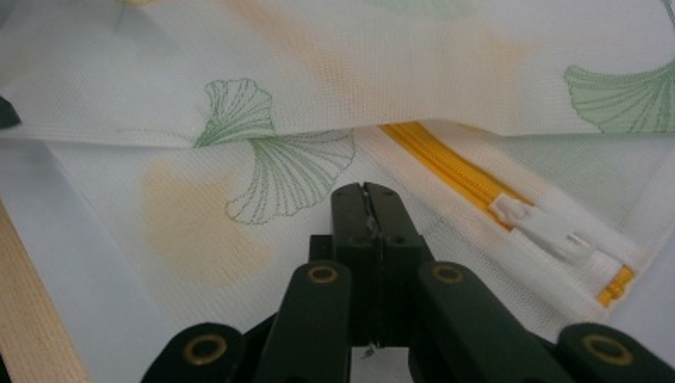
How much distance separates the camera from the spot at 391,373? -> 83 mm.
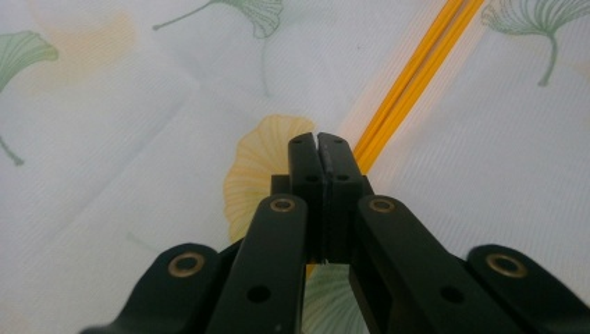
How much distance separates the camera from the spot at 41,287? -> 100 mm.
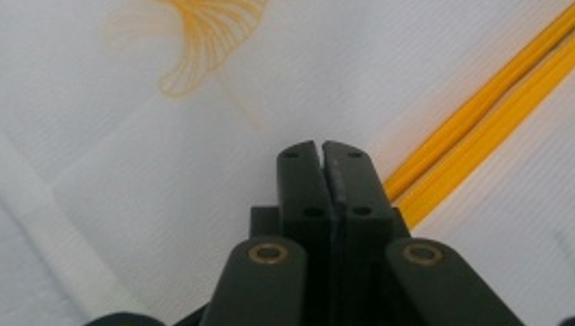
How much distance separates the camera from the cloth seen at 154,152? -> 123 mm.
